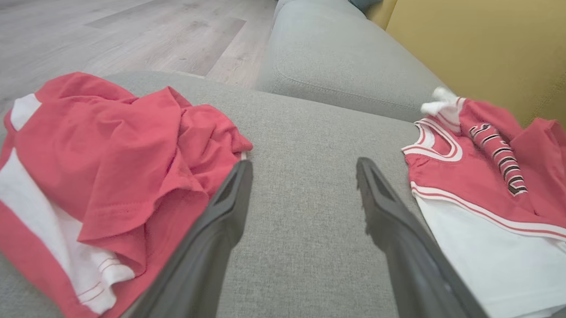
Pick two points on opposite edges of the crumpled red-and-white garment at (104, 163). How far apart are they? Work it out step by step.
Physical size ~ 16.0 cm
Edge pixels: (22, 273), (159, 90)
Size in the image = sqrt((159 - 22)**2 + (273 - 90)**2) = 229 px
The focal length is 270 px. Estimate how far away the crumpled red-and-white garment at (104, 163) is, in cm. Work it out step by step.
Distance = focal length * physical size / size in the image = 270 * 16.0 / 229 = 18.9 cm
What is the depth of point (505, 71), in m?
0.660
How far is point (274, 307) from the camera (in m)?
0.166
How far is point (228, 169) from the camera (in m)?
0.213
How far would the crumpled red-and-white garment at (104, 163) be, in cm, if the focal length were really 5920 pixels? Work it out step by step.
Distance = focal length * physical size / size in the image = 5920 * 16.0 / 229 = 413.6 cm
